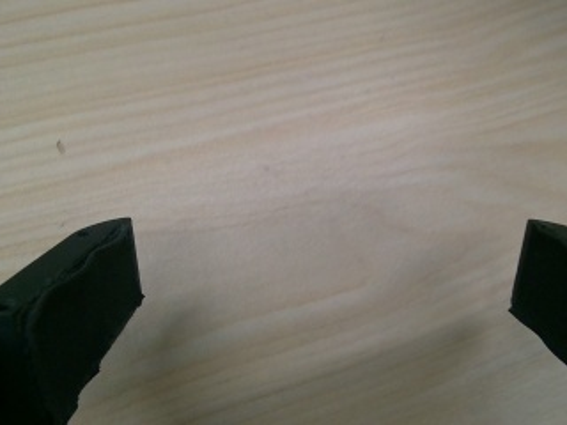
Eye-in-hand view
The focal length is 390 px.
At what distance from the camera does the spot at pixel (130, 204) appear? 0.123 m.
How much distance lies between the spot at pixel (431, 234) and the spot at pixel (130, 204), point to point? 0.094 m.
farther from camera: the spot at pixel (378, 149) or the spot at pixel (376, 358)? The spot at pixel (378, 149).
